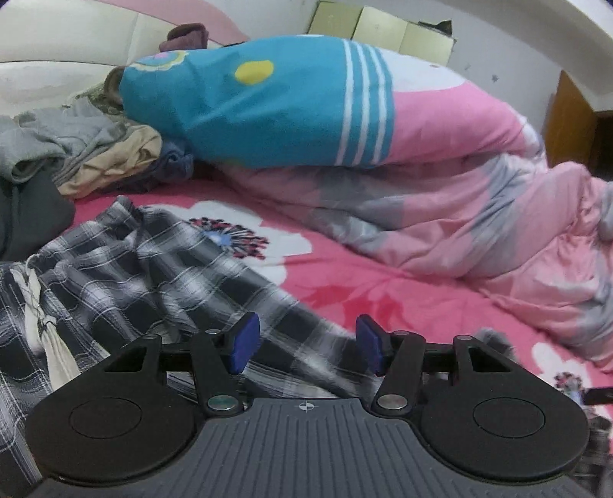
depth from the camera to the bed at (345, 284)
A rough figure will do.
35 centimetres
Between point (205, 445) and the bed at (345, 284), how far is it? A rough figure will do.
31 centimetres
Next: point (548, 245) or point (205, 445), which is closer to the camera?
point (205, 445)
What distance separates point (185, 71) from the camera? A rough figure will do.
34 centimetres
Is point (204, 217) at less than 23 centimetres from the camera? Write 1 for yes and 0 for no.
0
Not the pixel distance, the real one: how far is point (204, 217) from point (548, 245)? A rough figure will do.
64 centimetres
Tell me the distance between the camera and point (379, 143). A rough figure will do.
38 centimetres
